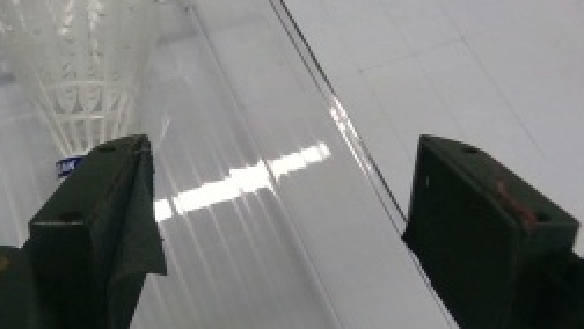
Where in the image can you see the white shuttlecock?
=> x=75, y=59
